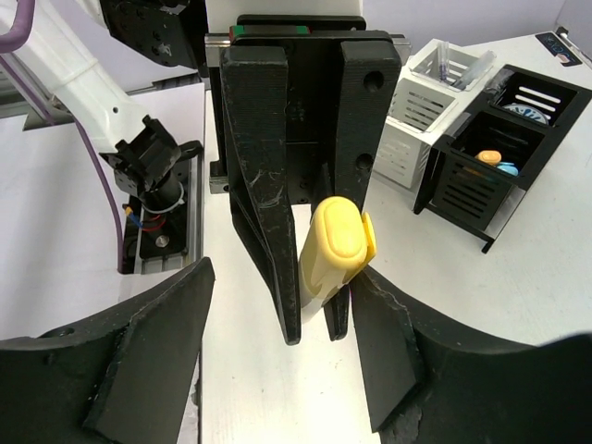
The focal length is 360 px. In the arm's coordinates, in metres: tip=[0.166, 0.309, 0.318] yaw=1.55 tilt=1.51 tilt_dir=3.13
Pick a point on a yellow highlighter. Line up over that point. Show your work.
Yellow highlighter: at (339, 244)
Going straight down, the gripper lands at: (282, 272)
Gap right in the image ~ 0.023 m
Gap up in the image ~ -0.019 m, after correcting for the viewing angle (in raw pixels, the point is above the landing spot)
Image right, in the arm's axes = (cos(yaw), sin(yaw)) = (cos(1.55), sin(1.55)) = (0.021, 1.000)
Image up, in the arm's axes = (-sin(yaw), cos(yaw)) = (-1.000, 0.021)
Move = gap right * image right + gap up * image up = 0.023 * (0.021, 1.000) + (-0.019) * (-1.000, 0.021) = (0.019, 0.023) m
New position = tip + move = (0.166, 0.309) + (0.019, 0.023) = (0.185, 0.332) m
Length of the move = sqrt(0.019**2 + 0.023**2) = 0.030 m
Lined up already (within 0.02 m)? 0.030 >= 0.02, so no
